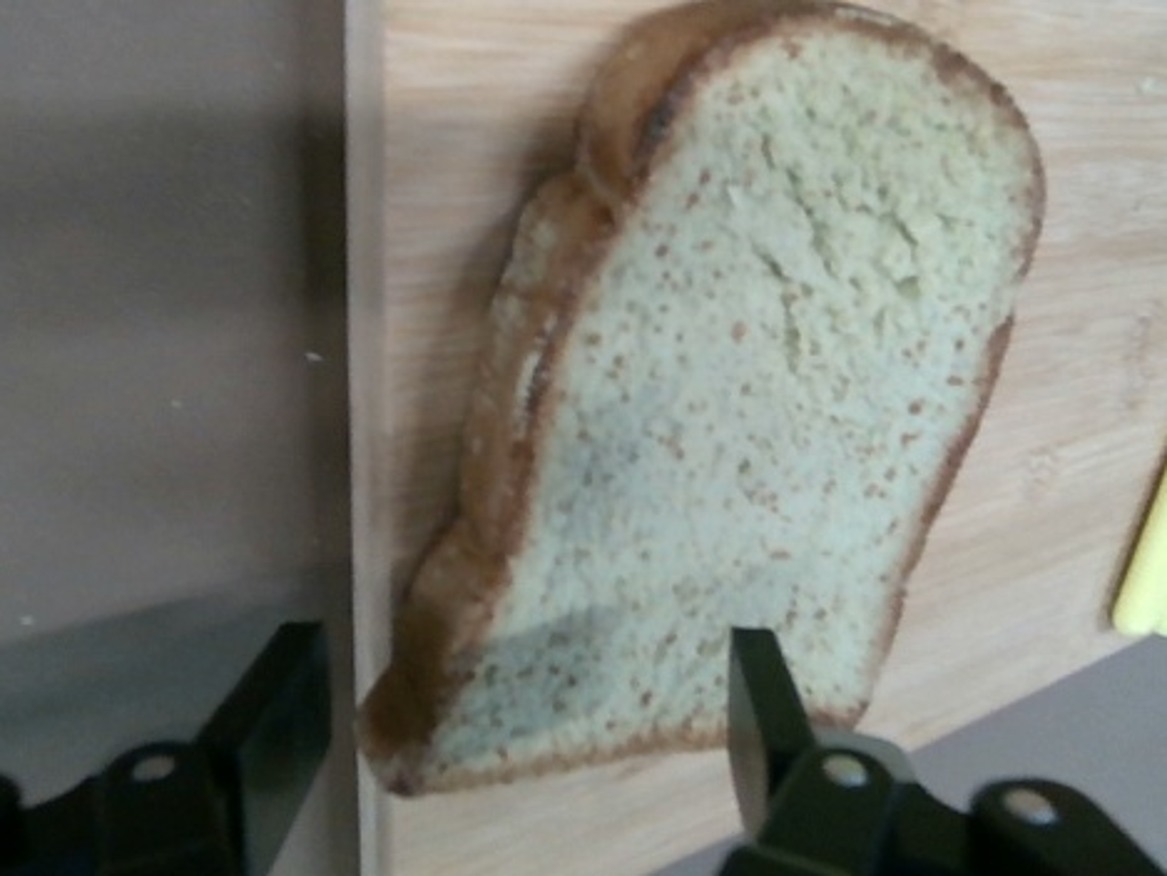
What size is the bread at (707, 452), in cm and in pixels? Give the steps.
Actual size ≈ 13.8 cm
Edges: (608, 757), (852, 7)
Size in pixels = √((852 - 608)² + (757 - 7)²) = 789 px
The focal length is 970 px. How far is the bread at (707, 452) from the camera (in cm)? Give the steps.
Depth = focal length × actual size / size in pixels = 970 × 13.8 / 789 = 17.0 cm
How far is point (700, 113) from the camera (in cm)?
14.0
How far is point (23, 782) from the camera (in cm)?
15.5
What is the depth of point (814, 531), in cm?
18.7
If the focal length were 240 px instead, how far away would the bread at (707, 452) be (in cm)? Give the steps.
Depth = focal length × actual size / size in pixels = 240 × 13.8 / 789 = 4.2 cm
